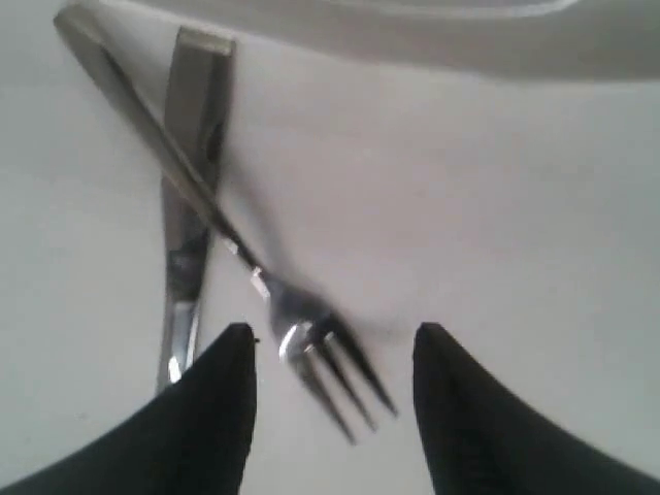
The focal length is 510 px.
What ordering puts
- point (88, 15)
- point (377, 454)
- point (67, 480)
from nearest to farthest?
point (67, 480), point (88, 15), point (377, 454)

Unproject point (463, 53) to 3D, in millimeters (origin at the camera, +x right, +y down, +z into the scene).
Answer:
(41, -52, 154)

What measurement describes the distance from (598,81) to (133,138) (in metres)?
0.144

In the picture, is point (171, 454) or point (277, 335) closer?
point (171, 454)

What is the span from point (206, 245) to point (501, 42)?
10.8 centimetres

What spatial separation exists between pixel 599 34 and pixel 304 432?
154 millimetres

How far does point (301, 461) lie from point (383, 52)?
13.5 cm

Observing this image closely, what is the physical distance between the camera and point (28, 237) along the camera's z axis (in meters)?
0.155

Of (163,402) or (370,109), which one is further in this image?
(370,109)

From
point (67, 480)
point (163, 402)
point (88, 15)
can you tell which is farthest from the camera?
point (88, 15)

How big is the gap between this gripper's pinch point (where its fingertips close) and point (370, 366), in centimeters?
5.2

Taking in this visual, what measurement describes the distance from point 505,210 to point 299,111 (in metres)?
0.073

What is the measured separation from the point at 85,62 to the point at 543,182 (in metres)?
0.144

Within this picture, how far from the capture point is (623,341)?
17.4 cm

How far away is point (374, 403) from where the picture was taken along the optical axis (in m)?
0.170

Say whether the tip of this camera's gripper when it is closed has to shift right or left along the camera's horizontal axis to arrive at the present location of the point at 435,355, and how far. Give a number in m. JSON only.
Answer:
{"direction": "right", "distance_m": 0.019}

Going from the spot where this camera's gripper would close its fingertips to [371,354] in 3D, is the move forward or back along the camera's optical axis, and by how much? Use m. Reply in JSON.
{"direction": "forward", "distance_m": 0.048}

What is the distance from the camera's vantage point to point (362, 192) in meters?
0.160

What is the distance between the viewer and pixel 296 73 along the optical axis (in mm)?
154

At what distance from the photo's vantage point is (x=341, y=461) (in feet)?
0.566

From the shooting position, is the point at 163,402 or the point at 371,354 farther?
the point at 371,354

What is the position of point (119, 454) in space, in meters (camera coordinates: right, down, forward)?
(-0.028, 0.030, 0.068)

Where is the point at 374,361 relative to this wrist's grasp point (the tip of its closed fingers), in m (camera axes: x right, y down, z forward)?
(0.014, 0.013, 0.048)

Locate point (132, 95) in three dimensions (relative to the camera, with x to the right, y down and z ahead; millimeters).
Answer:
(-58, -38, 151)

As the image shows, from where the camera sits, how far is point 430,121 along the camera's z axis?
0.520 ft

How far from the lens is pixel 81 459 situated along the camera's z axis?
0.218 feet

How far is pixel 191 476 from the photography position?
0.069 m
